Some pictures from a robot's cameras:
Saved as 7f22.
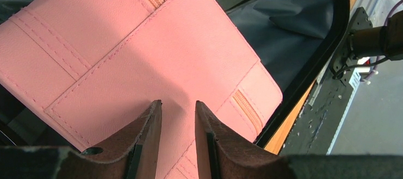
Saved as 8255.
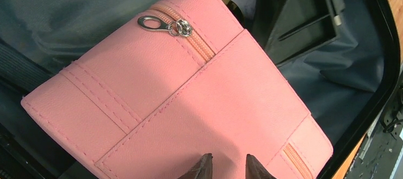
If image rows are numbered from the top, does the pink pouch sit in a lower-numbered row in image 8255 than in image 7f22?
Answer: no
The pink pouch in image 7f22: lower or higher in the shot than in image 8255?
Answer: higher
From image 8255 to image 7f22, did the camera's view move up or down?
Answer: down
